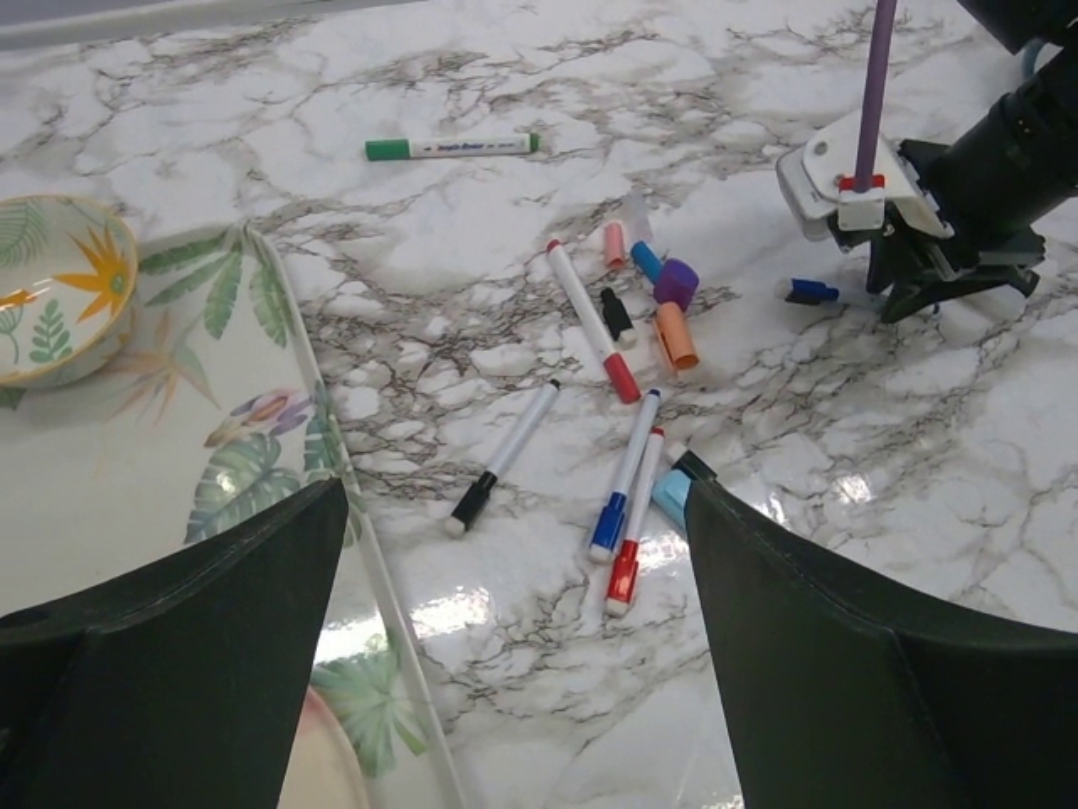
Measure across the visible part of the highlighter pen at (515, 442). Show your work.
Physical size ≈ 11.1 cm
Edges: (450, 534), (559, 382)
Size in pixels = √((559 − 450)² + (534 − 382)²) = 187 px
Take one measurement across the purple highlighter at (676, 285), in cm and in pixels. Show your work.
Physical size ≈ 2.5 cm
Edges: (670, 300), (685, 263)
Size in pixels = √((685 − 670)² + (300 − 263)²) = 40 px
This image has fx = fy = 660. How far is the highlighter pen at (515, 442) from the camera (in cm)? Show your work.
Distance = focal length × physical size ÷ size in pixels = 660 × 11.1 ÷ 187 = 39.2 cm
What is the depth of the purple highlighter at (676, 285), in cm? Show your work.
Distance = focal length × physical size ÷ size in pixels = 660 × 2.5 ÷ 40 = 41.2 cm
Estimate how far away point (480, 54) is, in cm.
51.6
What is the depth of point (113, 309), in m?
0.392
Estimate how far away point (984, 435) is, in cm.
41.5
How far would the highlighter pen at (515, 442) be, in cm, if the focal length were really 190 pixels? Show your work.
Distance = focal length × physical size ÷ size in pixels = 190 × 11.1 ÷ 187 = 11.3 cm
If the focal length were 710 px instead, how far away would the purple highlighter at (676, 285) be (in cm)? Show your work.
Distance = focal length × physical size ÷ size in pixels = 710 × 2.5 ÷ 40 = 44.4 cm
